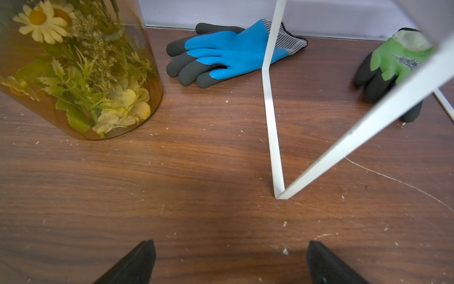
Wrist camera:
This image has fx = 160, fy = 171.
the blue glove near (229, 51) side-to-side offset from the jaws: 0.4 cm right
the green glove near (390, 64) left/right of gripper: Right
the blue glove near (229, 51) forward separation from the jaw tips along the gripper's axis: 22.7 cm
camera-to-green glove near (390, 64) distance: 24.4 cm
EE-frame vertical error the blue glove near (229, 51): 10.8 cm up
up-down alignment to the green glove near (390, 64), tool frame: 9.2 cm up
